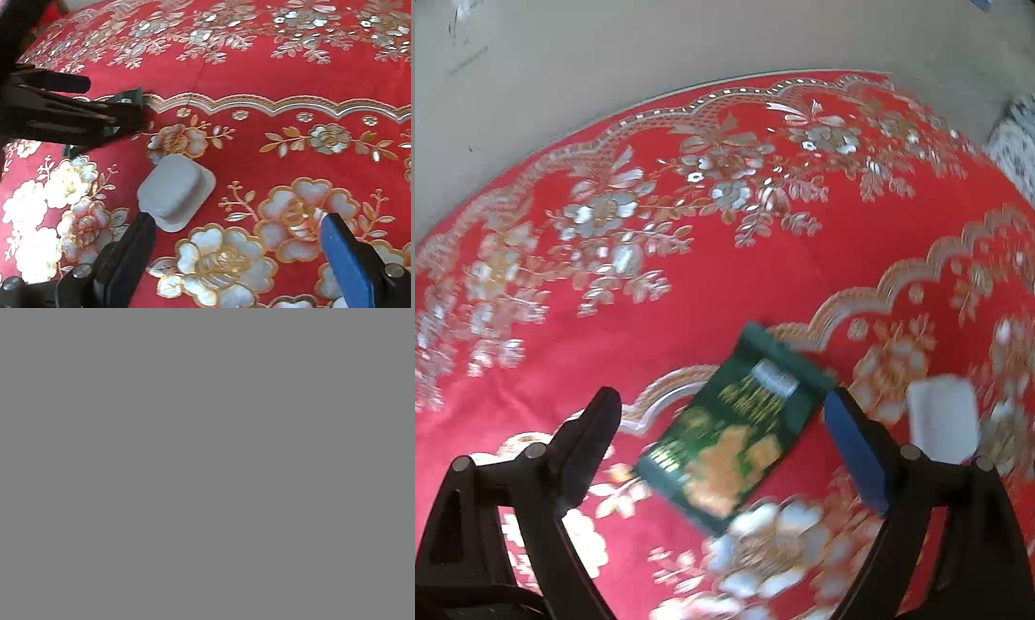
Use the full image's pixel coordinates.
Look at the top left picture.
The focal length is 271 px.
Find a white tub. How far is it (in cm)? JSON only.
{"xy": [175, 190], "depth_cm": 16.8}
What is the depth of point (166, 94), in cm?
24.8
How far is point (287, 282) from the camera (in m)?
0.139
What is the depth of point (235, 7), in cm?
32.9
